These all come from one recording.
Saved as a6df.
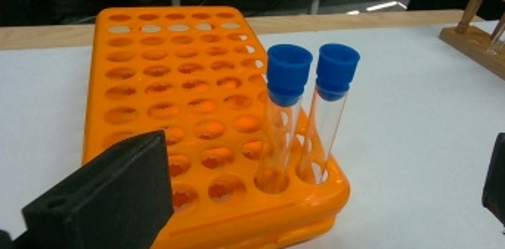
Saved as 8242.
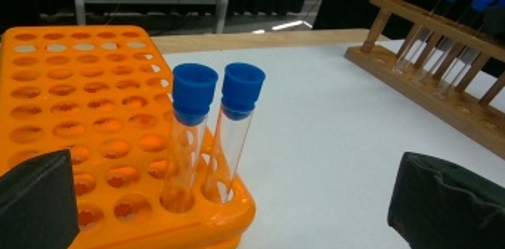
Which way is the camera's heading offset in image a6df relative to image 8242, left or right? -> left
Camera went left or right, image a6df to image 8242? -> right
